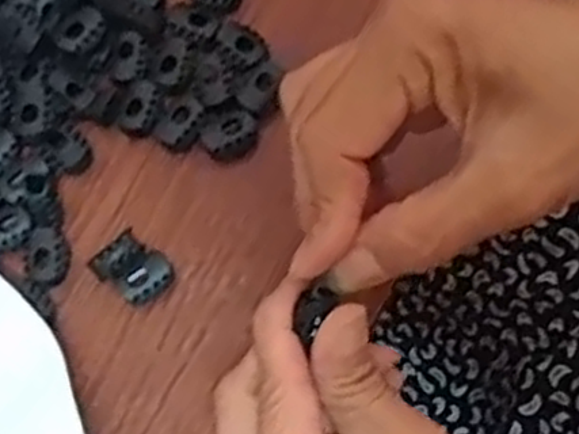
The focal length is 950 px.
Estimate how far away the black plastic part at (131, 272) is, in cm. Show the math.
Edges: (105, 246), (165, 292)
Real span ~ 2.9 cm
Span in pixels = sqrt((165 - 105)**2 + (292 - 246)**2) = 76 px
Depth = focal length * real span / span in pixels = 950 * 2.9 / 76 = 36.2 cm
